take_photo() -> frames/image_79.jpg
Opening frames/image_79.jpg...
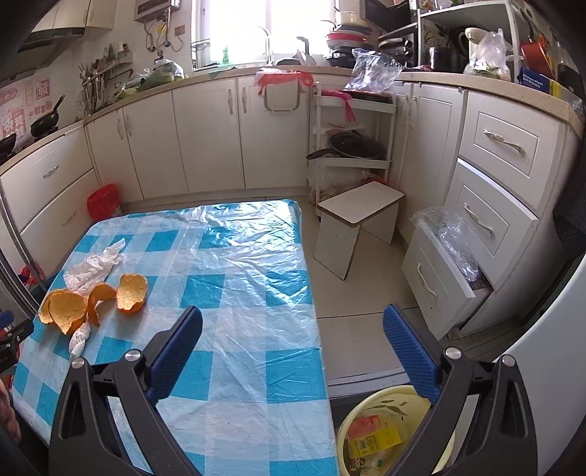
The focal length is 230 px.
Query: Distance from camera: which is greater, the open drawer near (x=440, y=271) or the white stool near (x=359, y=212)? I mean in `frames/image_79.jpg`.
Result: the white stool
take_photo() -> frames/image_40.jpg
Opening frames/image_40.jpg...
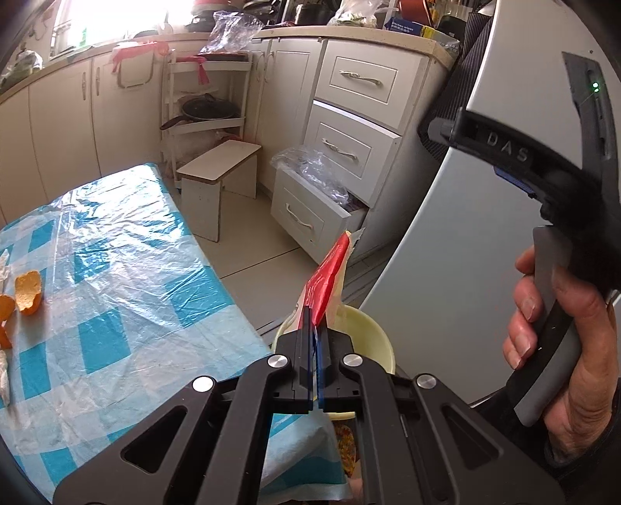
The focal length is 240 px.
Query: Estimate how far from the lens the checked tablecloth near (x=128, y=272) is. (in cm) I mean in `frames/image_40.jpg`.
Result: 20.3 cm
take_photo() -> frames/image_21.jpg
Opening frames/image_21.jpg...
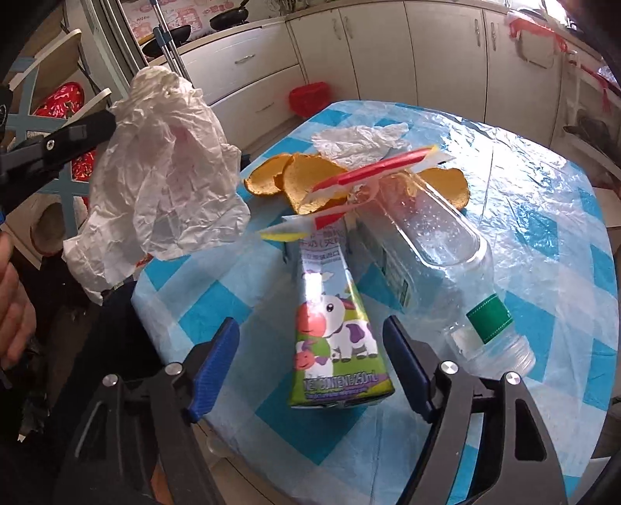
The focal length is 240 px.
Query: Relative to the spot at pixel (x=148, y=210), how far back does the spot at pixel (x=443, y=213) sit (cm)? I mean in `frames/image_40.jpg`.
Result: 7.5 cm
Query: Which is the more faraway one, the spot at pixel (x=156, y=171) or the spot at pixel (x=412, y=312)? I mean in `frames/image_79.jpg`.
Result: the spot at pixel (x=156, y=171)
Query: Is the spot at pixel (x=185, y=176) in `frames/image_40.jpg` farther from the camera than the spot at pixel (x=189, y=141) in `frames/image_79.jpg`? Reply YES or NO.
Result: NO
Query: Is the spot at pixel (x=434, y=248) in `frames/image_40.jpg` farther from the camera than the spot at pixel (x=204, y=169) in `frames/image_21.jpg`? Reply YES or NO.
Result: YES
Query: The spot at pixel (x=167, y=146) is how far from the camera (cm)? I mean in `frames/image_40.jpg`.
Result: 89.4 cm
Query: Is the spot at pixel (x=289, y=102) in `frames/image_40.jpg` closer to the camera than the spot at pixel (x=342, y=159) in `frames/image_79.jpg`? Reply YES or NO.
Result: YES
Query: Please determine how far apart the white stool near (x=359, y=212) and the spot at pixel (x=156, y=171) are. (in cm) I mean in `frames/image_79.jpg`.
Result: 122.1 cm
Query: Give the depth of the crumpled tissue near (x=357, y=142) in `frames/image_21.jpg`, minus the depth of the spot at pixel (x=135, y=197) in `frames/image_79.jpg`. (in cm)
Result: -101.5 cm
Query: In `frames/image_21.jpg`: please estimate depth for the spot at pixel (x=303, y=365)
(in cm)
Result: 9.8 cm
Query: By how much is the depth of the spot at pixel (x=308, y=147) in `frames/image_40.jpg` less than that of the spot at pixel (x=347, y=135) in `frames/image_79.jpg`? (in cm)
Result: 28.4 cm
